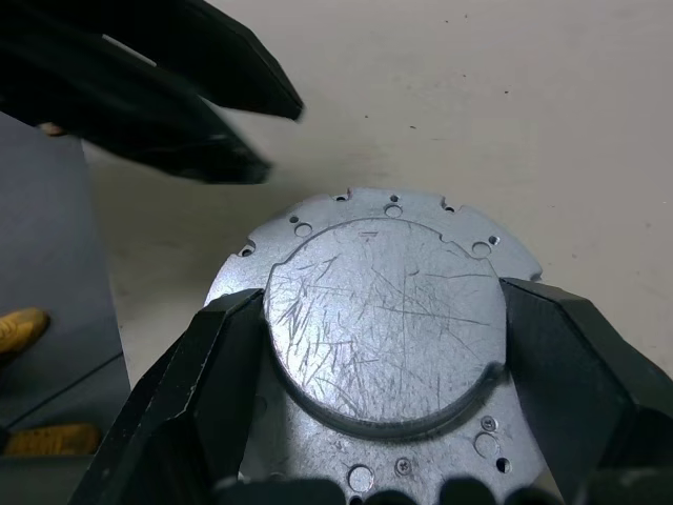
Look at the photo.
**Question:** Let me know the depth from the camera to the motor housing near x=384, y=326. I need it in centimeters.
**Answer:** ~9.2 cm

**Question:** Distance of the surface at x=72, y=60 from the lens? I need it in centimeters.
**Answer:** ~9.0 cm

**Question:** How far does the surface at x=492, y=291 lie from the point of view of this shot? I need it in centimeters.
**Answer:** ~9.6 cm

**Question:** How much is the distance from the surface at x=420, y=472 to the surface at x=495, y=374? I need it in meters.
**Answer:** ~0.026 m

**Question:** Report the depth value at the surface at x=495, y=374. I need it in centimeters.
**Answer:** ~8.7 cm

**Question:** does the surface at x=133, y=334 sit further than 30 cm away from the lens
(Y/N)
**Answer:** N

